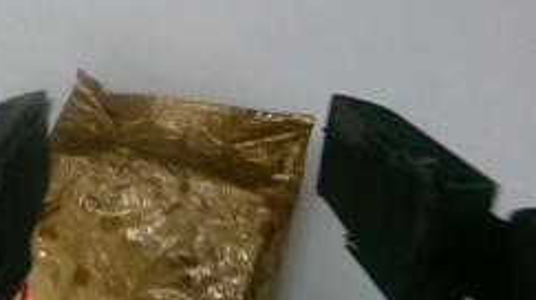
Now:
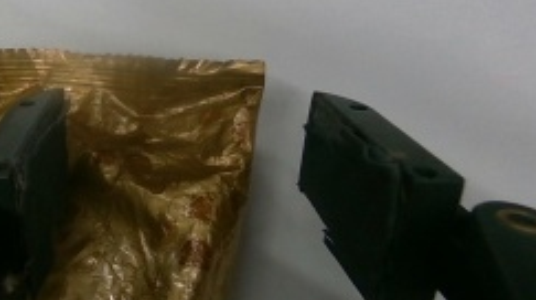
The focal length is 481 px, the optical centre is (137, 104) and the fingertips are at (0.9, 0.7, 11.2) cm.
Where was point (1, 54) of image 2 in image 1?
[128, 96]
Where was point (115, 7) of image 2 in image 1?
[210, 73]
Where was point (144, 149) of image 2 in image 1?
[226, 166]
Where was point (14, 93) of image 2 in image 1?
[134, 124]
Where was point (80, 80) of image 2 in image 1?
[181, 118]
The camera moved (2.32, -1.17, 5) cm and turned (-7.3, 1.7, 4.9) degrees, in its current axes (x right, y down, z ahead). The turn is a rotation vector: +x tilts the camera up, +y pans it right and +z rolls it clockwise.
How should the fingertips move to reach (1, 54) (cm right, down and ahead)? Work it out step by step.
Match in image 1: (128, 96)
Lens distortion: small
Without the rotation = (128, 96) rotated by (7.3, -1.7, -4.9) degrees = (110, 36)
Disparity in x = 110 - 1 = 109 px
Pixels from centre = 110 - 137 = -27 px
Depth = (focal length * move right - pixels from centre * move ahead) / disparity = (481 * 2.32 - (-27) * 5) / 109 = (1115.92 - (-135)) / 109 = 1250.92 / 109 = 11.5 cm
Right of the camera = (x - centre x) * depth / focal length = (1 - 137) * 11.5 / 481 = -3.3 cm
Down from the camera = (y - centre y) * depth / focal length = (54 - 104) * 11.5 / 481 = -1.2 cm
Offset = (right, down, depth) - fingertips = (-3.3, -1.2, 11.5) - (0.9, 0.7, 11.2) = (-4.2, -1.9, 0.3) cm
If I closed now, would that point be between the fingertips? maybe
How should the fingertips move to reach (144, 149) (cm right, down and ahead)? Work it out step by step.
Match in image 1: (226, 166)
Lens distortion: small
Without the rotation = (226, 166) rotated by (7.3, -1.7, -4.9) degrees = (213, 97)
Disparity in x = 213 - 144 = 69 px
Pixels from centre = 213 - 137 = 76 px
Depth = (focal length * move right - pixels from centre * move ahead) / disparity = (481 * 2.32 - 76 * 5) / 69 = (1115.92 - 380) / 69 = 735.92 / 69 = 10.7 cm
Right of the camera = (x - centre x) * depth / focal length = (144 - 137) * 10.7 / 481 = 0.2 cm
Down from the camera = (y - centre y) * depth / focal length = (149 - 104) * 10.7 / 481 = 1.0 cm
Offset = (right, down, depth) - fingertips = (0.2, 1.0, 10.7) - (0.9, 0.7, 11.2) = (-0.7, 0.3, -0.5) cm
If I closed now, would that point be between the fingertips? yes
